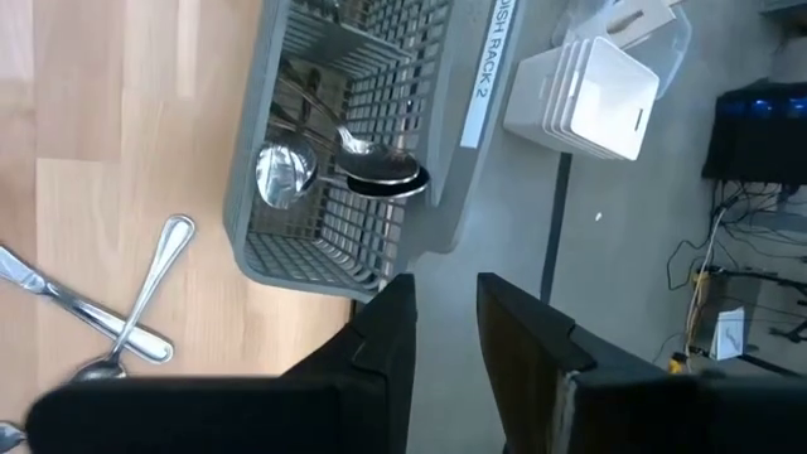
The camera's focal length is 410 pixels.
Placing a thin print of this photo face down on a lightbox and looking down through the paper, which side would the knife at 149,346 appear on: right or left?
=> Right
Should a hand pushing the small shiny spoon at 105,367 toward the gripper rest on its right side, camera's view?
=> No
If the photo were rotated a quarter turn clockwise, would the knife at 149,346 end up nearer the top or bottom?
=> Top
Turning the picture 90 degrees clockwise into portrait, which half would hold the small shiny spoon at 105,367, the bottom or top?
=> Top
